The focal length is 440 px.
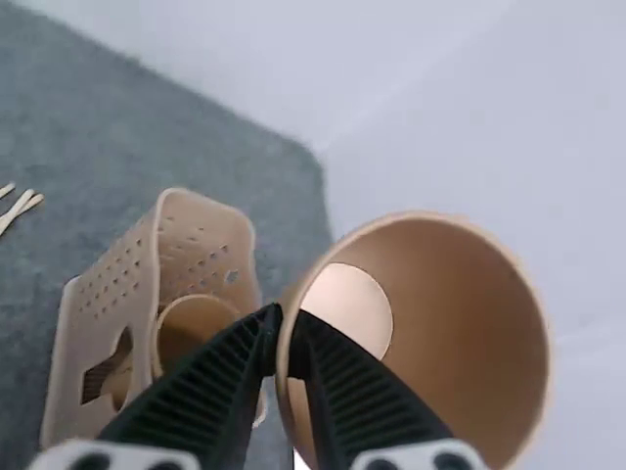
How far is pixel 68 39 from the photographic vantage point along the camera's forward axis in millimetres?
481

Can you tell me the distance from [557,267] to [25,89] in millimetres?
559

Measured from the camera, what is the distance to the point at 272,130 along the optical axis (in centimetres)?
66.5

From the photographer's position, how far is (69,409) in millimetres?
284

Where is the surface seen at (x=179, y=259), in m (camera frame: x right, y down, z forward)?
(-0.110, 0.019, 0.340)

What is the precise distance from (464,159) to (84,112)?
44.4cm

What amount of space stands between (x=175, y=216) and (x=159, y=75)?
0.324 m

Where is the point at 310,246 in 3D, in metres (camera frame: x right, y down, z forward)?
(-0.016, 0.014, 0.603)

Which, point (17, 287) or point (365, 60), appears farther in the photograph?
point (365, 60)

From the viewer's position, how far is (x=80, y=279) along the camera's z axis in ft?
1.129

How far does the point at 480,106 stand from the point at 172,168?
0.389 m

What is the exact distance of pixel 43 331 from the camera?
0.335 m

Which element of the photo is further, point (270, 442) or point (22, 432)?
point (270, 442)

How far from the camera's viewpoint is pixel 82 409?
0.878ft

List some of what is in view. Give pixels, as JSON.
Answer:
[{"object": "held cup", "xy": [441, 323]}, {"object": "nested cup", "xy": [190, 327]}]

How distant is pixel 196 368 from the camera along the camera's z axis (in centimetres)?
9.9

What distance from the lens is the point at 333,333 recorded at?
11.7cm

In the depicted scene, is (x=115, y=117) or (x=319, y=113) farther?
(x=319, y=113)
